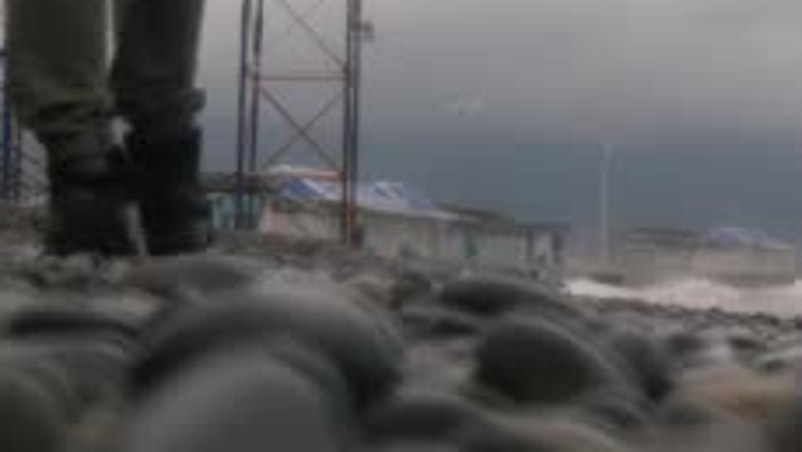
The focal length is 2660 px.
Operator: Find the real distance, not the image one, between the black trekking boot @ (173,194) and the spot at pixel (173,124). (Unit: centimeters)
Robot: 10.2 cm
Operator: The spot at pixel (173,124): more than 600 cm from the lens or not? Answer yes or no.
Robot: no
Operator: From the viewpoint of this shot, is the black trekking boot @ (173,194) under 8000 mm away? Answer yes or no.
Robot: yes
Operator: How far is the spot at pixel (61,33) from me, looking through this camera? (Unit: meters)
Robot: 3.567 m
